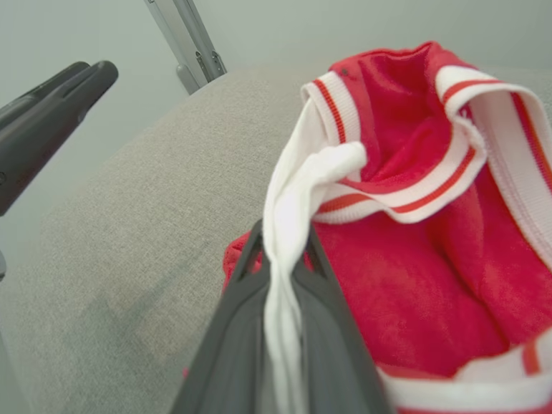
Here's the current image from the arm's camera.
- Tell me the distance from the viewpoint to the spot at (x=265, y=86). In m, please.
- 0.462 m.
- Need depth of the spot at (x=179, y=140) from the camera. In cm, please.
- 42.8 cm.
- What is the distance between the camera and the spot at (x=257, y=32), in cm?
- 94.4 cm.
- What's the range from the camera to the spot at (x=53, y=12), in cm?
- 88.1 cm.
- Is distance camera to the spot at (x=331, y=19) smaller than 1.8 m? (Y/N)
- Y.
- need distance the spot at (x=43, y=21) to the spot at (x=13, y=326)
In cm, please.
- 89.3 cm.
